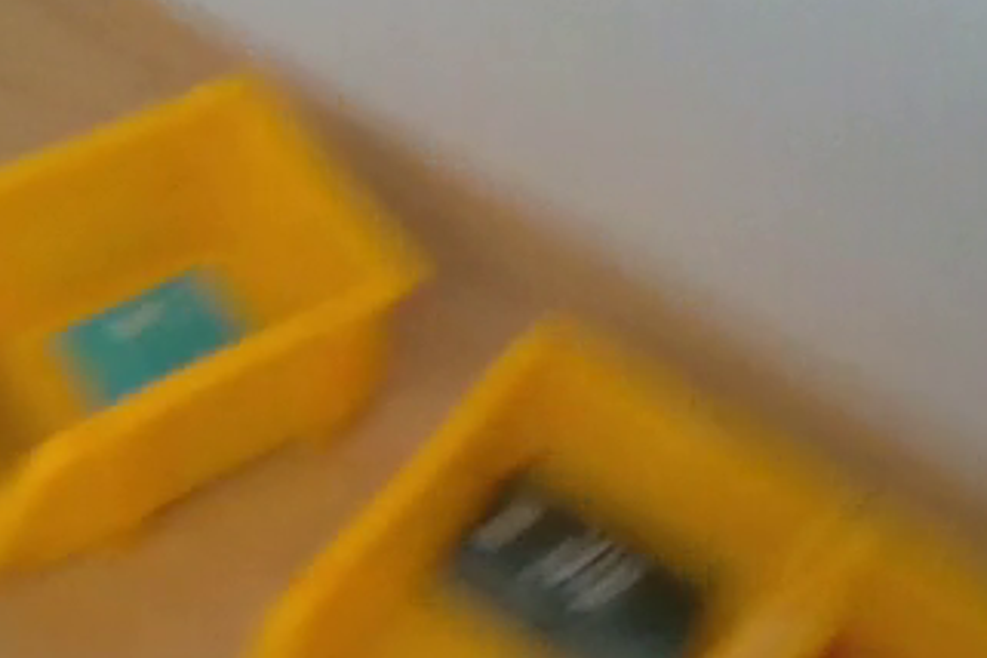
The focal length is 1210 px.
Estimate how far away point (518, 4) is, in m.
0.47
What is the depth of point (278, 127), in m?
0.45
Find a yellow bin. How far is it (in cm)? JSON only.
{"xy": [207, 195], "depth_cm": 47.9}
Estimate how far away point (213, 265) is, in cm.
49.7
